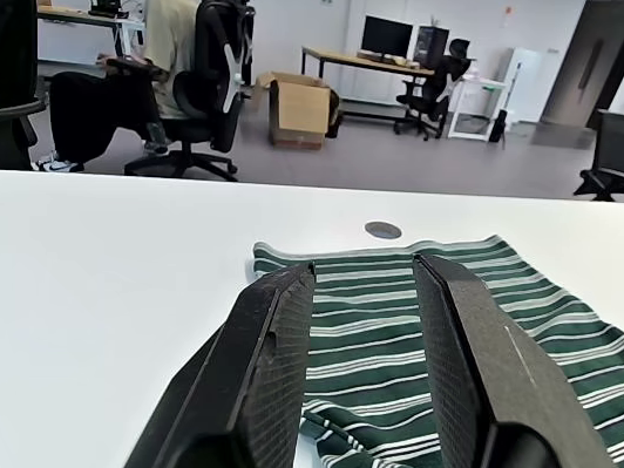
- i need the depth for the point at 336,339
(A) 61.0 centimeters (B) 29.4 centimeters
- B
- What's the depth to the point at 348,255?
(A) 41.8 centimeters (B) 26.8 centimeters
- A
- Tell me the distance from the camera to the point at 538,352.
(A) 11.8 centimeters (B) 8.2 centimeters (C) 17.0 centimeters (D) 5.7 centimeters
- D
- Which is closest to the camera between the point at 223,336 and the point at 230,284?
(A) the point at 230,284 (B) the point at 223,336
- B
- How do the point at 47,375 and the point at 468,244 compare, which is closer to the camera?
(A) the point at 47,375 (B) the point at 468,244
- A
